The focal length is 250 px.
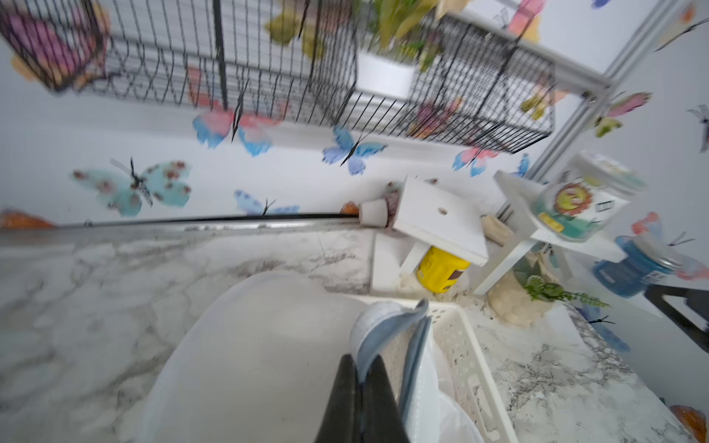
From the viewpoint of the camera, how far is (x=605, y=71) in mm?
557

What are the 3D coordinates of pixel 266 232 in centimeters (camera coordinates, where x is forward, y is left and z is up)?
(48.3, 17.7, -1.3)

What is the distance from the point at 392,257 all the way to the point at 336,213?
0.18m

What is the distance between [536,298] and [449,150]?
33.7 centimetres

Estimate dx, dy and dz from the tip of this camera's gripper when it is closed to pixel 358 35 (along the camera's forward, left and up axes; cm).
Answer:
(14.5, 0.0, 22.2)

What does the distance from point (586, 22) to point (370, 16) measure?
505 millimetres

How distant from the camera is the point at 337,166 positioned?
519mm

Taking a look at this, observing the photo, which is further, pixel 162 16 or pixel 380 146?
pixel 380 146

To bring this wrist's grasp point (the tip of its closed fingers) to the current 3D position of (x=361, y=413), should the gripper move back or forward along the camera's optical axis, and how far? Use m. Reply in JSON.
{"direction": "back", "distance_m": 0.024}

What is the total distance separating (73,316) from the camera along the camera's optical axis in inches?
12.04

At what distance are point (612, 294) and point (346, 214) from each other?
50.9 centimetres

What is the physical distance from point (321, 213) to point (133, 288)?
350mm

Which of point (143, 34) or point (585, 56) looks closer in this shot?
point (143, 34)

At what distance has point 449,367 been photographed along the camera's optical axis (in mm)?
373

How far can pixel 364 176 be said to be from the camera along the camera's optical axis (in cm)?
55.9

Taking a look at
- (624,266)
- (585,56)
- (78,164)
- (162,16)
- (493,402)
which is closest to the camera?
(162,16)

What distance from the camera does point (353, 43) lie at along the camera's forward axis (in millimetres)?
234

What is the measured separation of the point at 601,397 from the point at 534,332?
142mm

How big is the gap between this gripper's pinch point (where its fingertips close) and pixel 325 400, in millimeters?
54

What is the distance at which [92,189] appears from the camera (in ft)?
1.26

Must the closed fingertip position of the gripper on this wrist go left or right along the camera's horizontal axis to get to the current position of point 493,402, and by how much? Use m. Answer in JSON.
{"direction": "right", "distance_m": 0.171}

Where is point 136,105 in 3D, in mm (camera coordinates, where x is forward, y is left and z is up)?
(339, 302, 154)

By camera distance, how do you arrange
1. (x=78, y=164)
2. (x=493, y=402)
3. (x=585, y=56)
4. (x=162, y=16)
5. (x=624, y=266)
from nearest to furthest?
1. (x=162, y=16)
2. (x=493, y=402)
3. (x=78, y=164)
4. (x=624, y=266)
5. (x=585, y=56)

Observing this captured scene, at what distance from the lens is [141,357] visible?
11.75 inches

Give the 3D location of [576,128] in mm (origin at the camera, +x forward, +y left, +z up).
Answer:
(632, -557, 232)

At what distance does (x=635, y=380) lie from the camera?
1.675 feet

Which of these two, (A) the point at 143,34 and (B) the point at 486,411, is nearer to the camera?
(A) the point at 143,34
